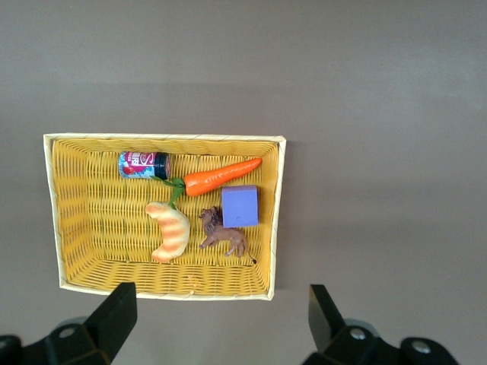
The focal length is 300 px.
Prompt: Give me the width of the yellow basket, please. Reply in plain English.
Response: Roughly 38.8 centimeters.

